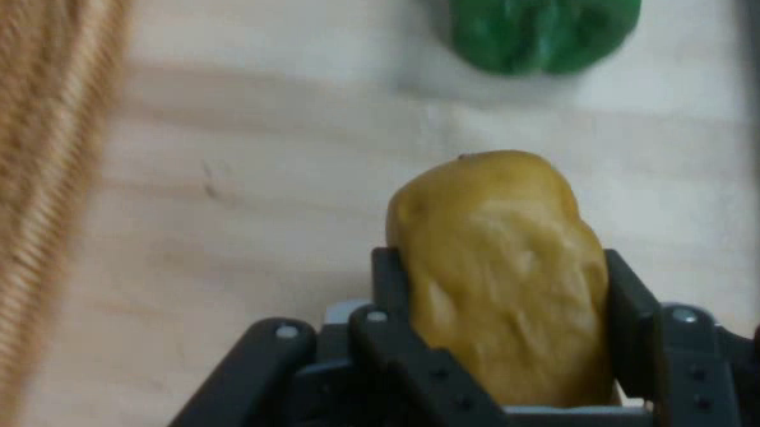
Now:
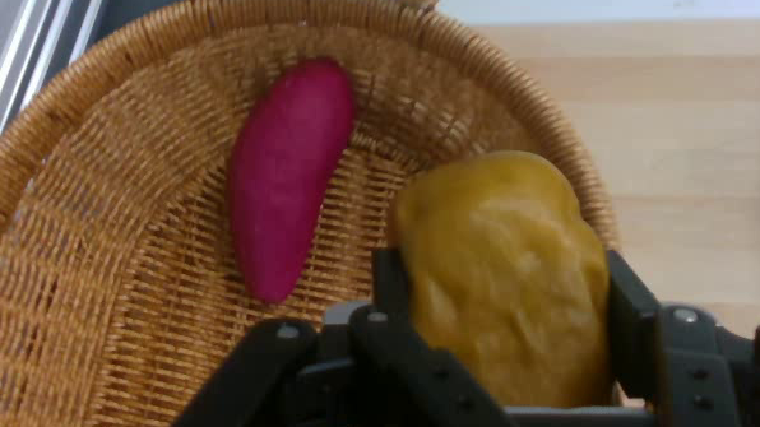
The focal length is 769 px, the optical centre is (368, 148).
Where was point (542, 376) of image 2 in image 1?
moved
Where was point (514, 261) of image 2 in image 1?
moved
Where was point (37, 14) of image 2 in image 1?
out of view
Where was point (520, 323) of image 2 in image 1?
moved
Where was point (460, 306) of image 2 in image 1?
moved
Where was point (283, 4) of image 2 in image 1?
out of view
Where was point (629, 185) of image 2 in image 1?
out of view
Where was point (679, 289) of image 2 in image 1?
[261, 62]
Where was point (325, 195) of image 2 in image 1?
out of view
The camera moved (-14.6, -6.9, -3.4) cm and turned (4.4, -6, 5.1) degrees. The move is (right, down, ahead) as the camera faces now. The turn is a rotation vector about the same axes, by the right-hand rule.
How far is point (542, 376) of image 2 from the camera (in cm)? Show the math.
Same point in image 1: it moved, so can't triangulate
Depth ≈ 14.9 cm
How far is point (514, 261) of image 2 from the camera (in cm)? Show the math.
Same point in image 1: it moved, so can't triangulate
Depth ≈ 15.7 cm
